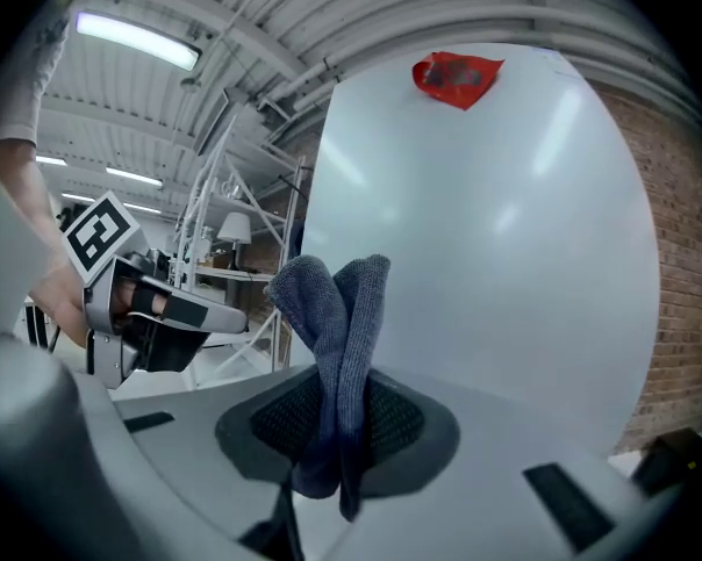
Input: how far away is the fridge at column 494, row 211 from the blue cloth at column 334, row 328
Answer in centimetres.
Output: 19.4 cm.
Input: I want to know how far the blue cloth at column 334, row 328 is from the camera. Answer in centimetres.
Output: 9.2 cm.
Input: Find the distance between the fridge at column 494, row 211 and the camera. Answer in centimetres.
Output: 14.9 cm.
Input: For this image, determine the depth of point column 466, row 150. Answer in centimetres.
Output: 16.2 cm.
